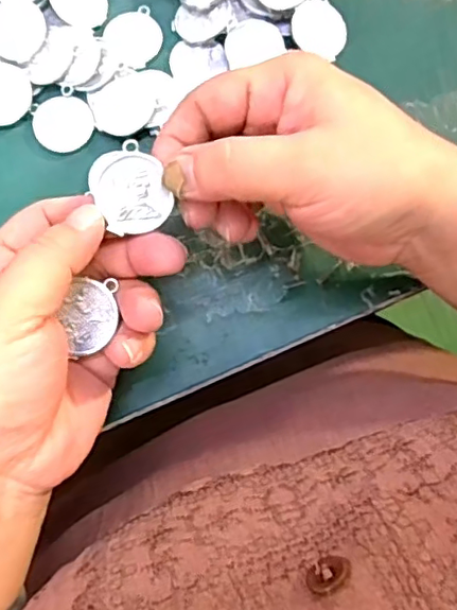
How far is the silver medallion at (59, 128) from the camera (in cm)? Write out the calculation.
Edges: (32, 124), (95, 125)
True size ≈ 3.1 cm
Size in the image = √((95 - 32)² + (125 - 124)²) = 63 px
Focal length ≈ 620 px
Distance from the camera = focal length · true size / size in the image = 620 · 3.1 / 63 = 30.5 cm
